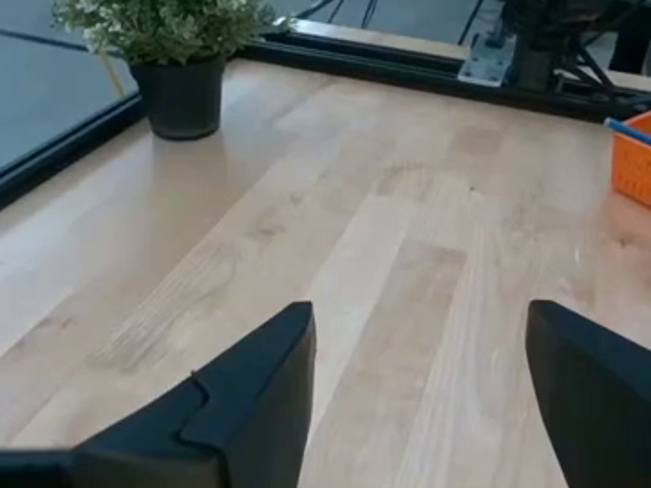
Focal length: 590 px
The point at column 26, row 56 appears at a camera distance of 2.998 meters.
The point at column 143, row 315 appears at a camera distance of 0.379 meters.
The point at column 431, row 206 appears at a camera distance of 0.479 meters.
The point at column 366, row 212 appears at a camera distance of 0.473 meters.
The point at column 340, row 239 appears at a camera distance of 0.443 meters.
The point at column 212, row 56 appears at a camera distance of 0.506 meters.
